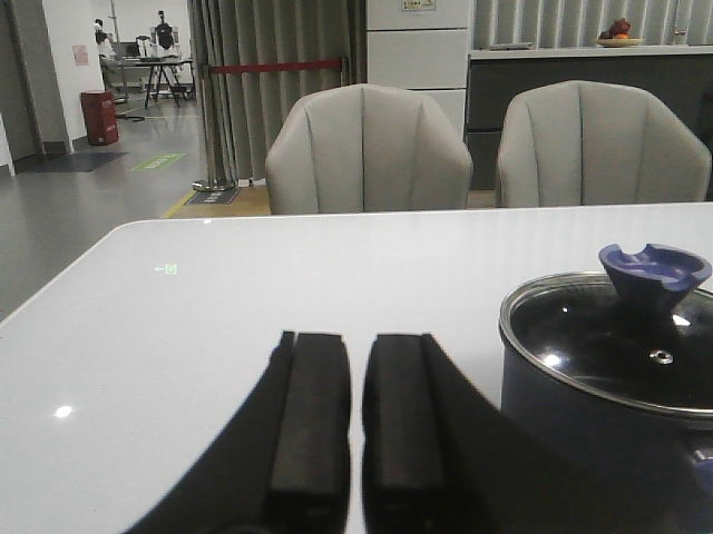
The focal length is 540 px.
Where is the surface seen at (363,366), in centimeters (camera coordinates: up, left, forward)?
(-10.7, -0.5, 47.0)

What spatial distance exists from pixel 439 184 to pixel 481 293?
0.701m

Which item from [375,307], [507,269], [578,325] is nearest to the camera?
[578,325]

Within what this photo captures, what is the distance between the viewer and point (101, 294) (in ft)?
2.038

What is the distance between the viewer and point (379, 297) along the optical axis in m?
0.601

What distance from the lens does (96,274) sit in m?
0.672

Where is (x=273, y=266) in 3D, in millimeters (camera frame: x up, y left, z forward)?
(-31, 106, 686)

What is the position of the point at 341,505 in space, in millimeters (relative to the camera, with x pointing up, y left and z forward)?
(-37, 2, 77)

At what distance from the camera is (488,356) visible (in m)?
0.482

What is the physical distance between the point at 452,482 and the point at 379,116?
1.304m

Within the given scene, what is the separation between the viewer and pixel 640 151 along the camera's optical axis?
1283 millimetres

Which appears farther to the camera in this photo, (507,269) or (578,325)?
(507,269)

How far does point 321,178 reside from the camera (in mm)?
1322

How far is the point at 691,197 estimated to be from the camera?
121.7 centimetres

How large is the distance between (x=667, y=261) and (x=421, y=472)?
0.315m

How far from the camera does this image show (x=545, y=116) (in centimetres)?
129.9

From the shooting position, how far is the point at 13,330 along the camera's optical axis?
544 mm

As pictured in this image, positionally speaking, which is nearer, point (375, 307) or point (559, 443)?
point (559, 443)

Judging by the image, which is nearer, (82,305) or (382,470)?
(382,470)

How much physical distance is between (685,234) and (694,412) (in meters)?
0.588

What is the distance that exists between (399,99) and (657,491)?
1.141 metres

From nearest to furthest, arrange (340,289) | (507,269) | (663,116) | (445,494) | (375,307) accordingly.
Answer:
(445,494), (375,307), (340,289), (507,269), (663,116)

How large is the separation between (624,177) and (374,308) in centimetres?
97.3
